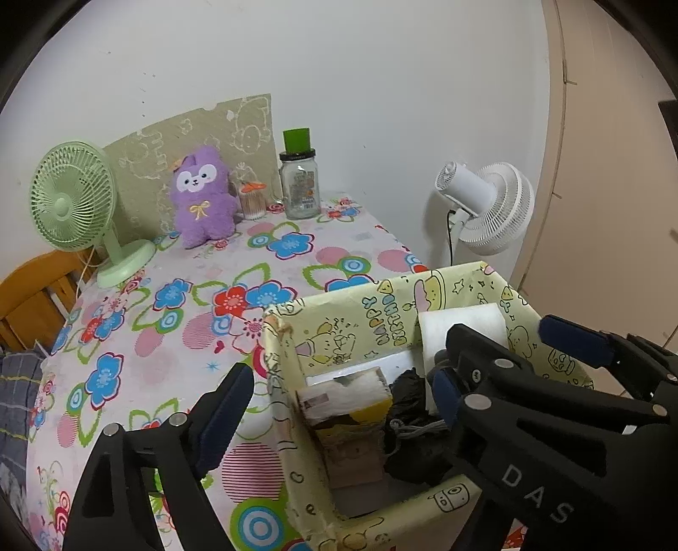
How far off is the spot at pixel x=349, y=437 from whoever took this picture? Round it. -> About 16 cm
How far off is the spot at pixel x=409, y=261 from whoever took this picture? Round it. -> About 39 cm
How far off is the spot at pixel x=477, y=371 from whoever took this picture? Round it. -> About 8 cm
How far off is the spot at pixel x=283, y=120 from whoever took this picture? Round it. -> About 50 cm
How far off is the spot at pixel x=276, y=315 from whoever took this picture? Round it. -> About 18 cm
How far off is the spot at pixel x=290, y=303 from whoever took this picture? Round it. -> About 18 cm
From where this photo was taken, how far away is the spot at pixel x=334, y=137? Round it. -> About 57 cm
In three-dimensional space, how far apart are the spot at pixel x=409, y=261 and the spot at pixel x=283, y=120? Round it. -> About 45 cm
